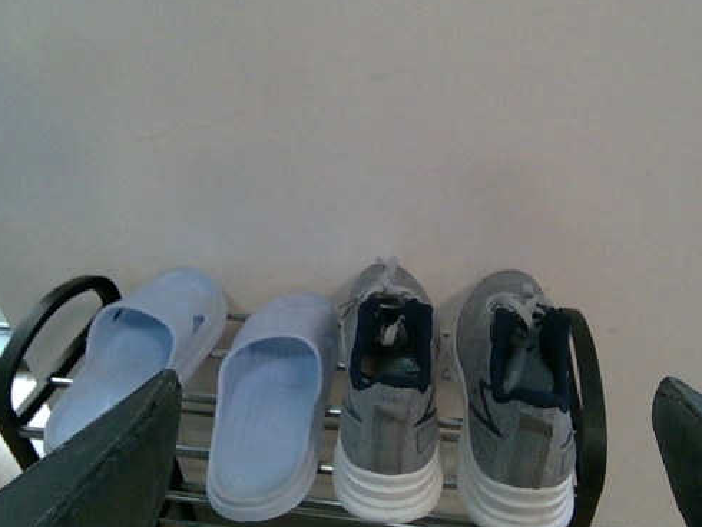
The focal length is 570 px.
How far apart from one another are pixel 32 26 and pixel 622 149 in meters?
0.54

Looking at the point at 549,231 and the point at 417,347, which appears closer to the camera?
the point at 417,347

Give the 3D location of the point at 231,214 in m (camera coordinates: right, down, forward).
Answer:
(-0.121, -0.050, 0.588)

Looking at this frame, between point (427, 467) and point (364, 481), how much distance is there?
0.167 feet

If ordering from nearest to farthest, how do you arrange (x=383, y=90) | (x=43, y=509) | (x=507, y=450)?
(x=43, y=509)
(x=507, y=450)
(x=383, y=90)

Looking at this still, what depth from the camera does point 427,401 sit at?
433 mm

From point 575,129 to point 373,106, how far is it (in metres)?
0.18

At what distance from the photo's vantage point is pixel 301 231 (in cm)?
58.3

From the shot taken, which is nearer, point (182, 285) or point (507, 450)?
point (507, 450)

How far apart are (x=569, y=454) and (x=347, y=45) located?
0.36 metres

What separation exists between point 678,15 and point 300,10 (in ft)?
0.98

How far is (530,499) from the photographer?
383mm

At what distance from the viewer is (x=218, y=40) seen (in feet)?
1.63

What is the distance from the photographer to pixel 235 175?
1.847 feet

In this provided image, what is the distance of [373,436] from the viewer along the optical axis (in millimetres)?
424

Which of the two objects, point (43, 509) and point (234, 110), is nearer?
point (43, 509)

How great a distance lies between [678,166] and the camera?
19.24 inches

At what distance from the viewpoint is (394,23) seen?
1.525 ft

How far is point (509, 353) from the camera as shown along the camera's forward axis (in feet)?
1.38

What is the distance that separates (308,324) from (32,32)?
365 millimetres

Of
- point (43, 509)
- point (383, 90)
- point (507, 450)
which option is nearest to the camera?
point (43, 509)

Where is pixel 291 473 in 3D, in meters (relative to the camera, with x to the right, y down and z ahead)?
(-0.046, 0.165, 0.448)

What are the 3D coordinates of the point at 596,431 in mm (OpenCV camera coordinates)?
(176, 121, 400)
